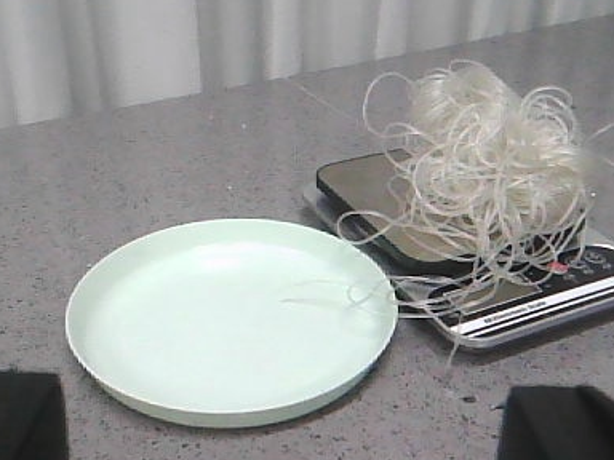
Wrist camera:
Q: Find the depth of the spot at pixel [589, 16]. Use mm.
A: approximately 1039 mm
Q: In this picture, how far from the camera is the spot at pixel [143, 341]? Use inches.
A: approximately 17.3 in
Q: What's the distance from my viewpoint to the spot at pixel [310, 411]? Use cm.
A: approximately 38.4 cm
